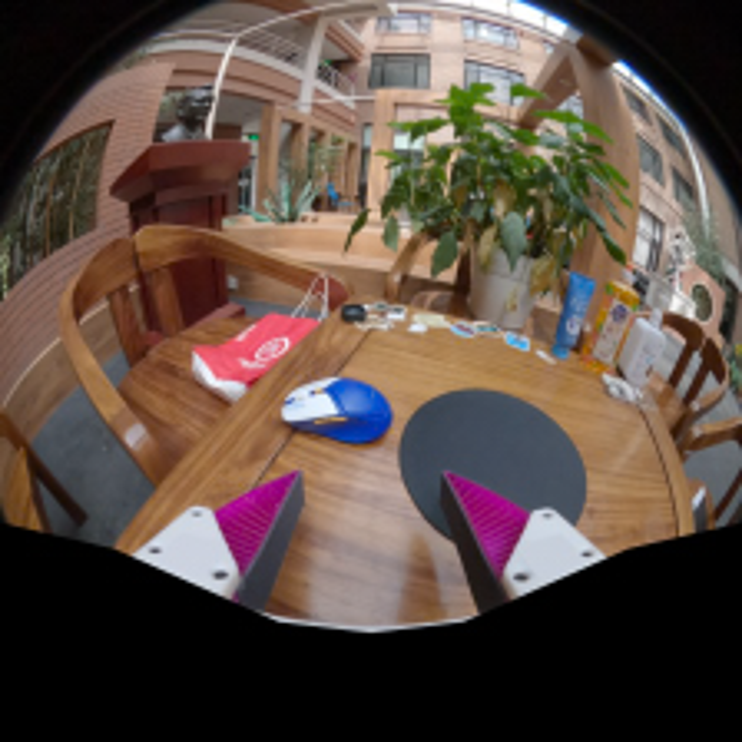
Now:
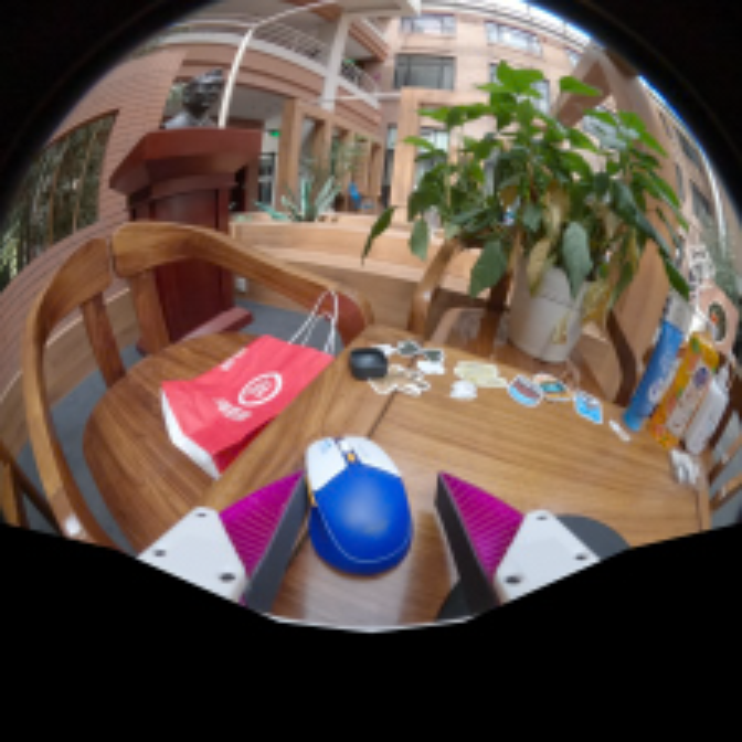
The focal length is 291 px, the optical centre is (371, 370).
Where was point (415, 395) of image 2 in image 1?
[385, 330]
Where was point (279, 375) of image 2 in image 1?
[287, 338]
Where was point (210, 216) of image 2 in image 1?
[205, 220]
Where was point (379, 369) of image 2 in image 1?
[360, 316]
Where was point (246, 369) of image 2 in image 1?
[259, 337]
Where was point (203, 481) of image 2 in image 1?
[232, 413]
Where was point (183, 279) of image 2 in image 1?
[184, 278]
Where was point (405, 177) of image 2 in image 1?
[381, 176]
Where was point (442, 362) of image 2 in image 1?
[404, 314]
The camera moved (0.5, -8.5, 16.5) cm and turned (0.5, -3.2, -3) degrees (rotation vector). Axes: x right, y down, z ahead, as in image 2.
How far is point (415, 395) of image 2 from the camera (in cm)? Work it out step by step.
Match in image 1: (385, 330)
Lens distortion: small
With the camera's turn undone = (385, 330) rotated by (-0.5, 3.2, 3) degrees = (403, 334)
Parallax in y = 334 - 395 = -61 px
Pixels from centre = 334 - 370 = -36 px
Depth = (focal length * move down - pixels from centre * move ahead) / parallax = (291 * (-8.5) - (-36) * 16.5) / (-61) = (-2473.5 - (-594)) / (-61) = -1879.5 / (-61) = 30.8 cm
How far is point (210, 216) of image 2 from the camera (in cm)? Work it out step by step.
Match in image 1: (205, 220)
Lens distortion: too large to triangulate
Depth ≈ 107.3 cm
